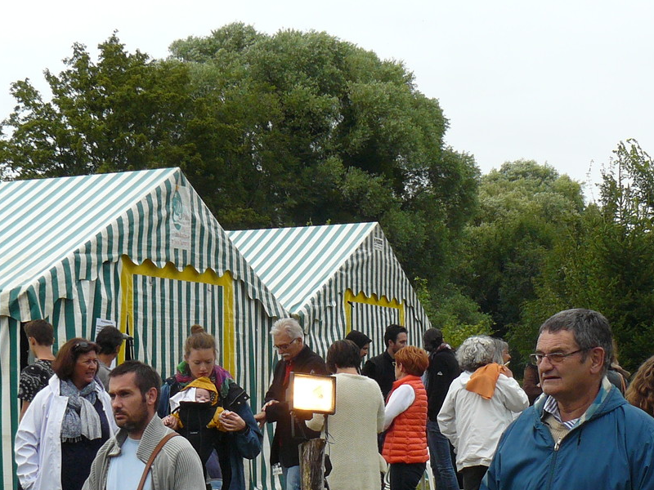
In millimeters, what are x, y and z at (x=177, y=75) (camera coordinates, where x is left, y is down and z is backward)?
(3960, -4486, -30163)

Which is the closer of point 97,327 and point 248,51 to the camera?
point 97,327

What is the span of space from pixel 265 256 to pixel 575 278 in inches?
219

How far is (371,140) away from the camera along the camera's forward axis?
111ft

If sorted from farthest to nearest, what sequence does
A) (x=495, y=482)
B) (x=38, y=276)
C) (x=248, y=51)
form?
(x=248, y=51)
(x=38, y=276)
(x=495, y=482)

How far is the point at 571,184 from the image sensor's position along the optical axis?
54.4 m

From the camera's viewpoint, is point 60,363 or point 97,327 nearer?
point 60,363

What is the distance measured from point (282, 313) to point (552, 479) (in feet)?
33.3

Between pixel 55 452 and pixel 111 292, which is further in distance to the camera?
pixel 111 292

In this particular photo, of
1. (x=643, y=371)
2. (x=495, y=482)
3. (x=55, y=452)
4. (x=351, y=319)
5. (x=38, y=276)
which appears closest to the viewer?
(x=495, y=482)

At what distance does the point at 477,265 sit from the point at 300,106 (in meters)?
10.8

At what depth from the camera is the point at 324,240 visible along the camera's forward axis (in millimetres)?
15682

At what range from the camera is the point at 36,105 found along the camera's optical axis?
101 ft

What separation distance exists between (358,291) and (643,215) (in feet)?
20.0

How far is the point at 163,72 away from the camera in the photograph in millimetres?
30342

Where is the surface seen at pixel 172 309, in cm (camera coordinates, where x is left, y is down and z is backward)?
(154, 65, -1120)

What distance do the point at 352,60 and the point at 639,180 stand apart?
48.9 ft

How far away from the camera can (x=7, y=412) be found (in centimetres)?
931

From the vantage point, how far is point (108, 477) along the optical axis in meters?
4.04

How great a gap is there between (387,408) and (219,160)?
2353cm

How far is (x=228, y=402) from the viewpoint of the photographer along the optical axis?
6655 mm

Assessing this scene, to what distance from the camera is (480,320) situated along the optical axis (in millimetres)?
34110

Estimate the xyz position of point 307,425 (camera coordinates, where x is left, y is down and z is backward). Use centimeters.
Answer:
(9, 80, -493)
